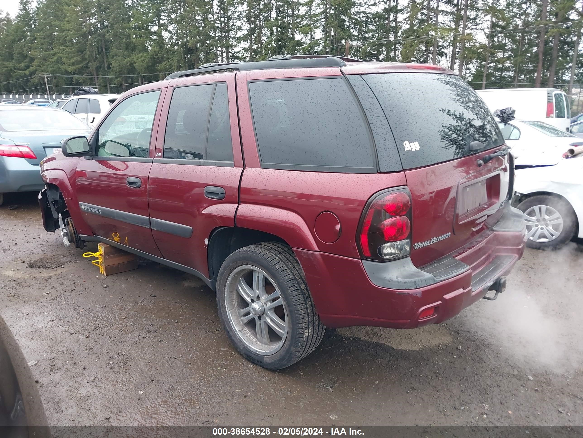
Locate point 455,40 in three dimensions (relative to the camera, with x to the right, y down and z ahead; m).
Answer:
(12.79, -13.89, 32.69)

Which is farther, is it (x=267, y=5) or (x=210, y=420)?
(x=267, y=5)

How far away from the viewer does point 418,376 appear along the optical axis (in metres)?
2.70

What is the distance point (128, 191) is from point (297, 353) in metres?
2.02

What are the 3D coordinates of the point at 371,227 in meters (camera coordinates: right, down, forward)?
(0.40, 0.04, 2.12)

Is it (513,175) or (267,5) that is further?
(267,5)

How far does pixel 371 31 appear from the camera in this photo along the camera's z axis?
38.4 m

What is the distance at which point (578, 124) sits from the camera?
40.6ft

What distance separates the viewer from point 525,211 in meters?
4.91

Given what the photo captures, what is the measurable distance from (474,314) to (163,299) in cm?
270

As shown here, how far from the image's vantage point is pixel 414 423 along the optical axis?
230cm

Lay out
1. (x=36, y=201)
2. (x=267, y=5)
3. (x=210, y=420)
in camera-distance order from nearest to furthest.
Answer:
1. (x=210, y=420)
2. (x=36, y=201)
3. (x=267, y=5)

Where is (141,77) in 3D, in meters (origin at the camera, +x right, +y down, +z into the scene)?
(-18.07, -17.00, 50.56)

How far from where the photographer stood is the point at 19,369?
160 centimetres

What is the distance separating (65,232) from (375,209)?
406cm

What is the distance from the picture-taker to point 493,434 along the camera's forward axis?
2211 mm

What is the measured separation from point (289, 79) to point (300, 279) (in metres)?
1.22

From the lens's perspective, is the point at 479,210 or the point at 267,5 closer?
the point at 479,210

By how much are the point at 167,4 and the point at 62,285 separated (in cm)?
5255

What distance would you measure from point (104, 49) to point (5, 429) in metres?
64.9

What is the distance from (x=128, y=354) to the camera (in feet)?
9.82

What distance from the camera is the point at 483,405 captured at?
242 cm

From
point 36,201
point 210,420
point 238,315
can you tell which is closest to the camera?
point 210,420
